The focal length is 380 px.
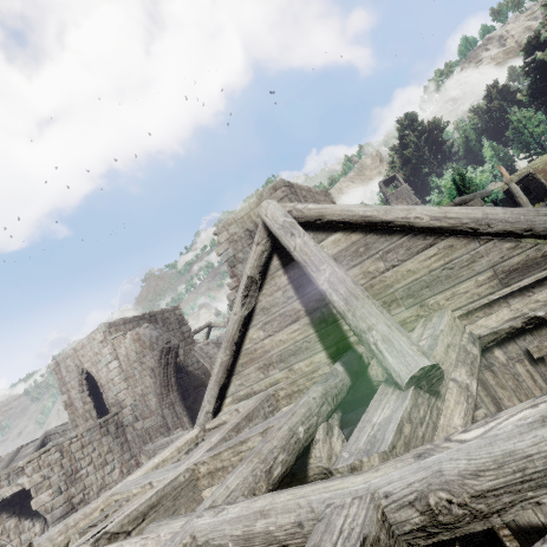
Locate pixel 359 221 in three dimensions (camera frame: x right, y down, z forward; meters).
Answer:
(1.50, -0.92, 6.50)

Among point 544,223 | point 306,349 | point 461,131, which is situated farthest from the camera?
point 461,131

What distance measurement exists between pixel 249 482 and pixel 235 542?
862mm

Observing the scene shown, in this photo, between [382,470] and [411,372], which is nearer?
[382,470]

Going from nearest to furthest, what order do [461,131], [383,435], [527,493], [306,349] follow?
[527,493]
[383,435]
[306,349]
[461,131]

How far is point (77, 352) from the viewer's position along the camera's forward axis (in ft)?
74.2

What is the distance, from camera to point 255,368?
8.37 meters

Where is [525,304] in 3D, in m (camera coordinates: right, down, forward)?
(3.73, 0.44, 5.64)

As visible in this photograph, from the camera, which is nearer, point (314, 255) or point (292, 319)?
point (314, 255)

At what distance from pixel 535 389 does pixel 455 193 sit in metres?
30.3

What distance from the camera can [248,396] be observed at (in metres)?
8.59

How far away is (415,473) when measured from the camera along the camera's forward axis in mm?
2197

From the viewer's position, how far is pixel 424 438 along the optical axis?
3.18 m

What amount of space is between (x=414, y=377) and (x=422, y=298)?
3.17 meters

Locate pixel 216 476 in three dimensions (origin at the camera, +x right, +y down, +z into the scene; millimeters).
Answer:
(-804, 2863, 5677)

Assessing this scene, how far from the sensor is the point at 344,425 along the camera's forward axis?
292 inches

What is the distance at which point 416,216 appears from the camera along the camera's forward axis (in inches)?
237

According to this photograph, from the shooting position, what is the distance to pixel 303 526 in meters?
2.57

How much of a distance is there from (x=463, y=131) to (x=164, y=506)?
63.4 metres

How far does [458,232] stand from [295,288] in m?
3.14

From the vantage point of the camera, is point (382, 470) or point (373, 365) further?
point (373, 365)

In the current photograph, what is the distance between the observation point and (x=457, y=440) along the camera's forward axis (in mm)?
2136

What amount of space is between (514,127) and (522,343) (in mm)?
53074
